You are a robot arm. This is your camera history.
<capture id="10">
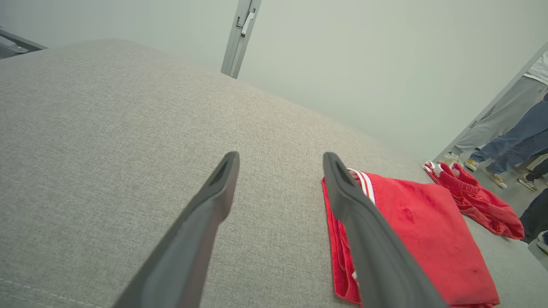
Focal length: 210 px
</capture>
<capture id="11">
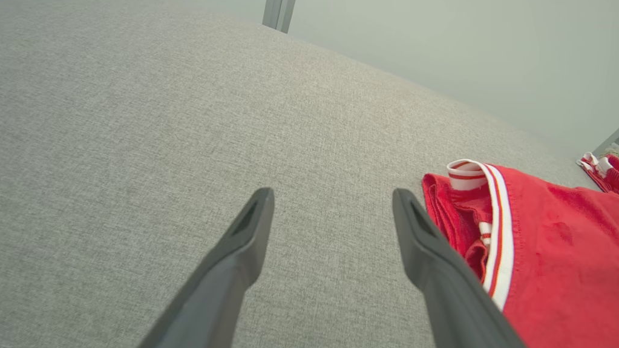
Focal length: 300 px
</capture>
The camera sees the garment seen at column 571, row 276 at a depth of 0.18 meters.
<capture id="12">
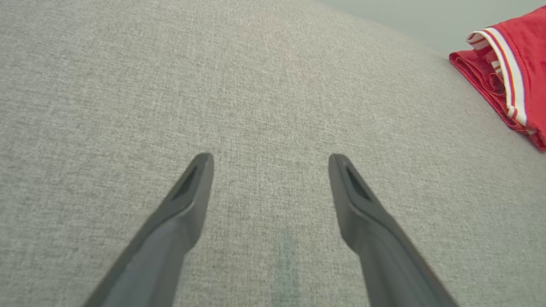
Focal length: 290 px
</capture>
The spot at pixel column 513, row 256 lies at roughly 0.18 meters from the camera.
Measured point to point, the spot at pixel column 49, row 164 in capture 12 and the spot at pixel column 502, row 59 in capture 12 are 0.40 meters apart.
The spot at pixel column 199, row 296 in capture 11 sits 0.07 meters from the camera.
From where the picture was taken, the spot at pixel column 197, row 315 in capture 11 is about 0.06 meters away.
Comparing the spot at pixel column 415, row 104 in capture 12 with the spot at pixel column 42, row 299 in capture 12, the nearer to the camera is the spot at pixel column 42, row 299 in capture 12.
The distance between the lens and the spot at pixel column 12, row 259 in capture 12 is 0.09 meters.
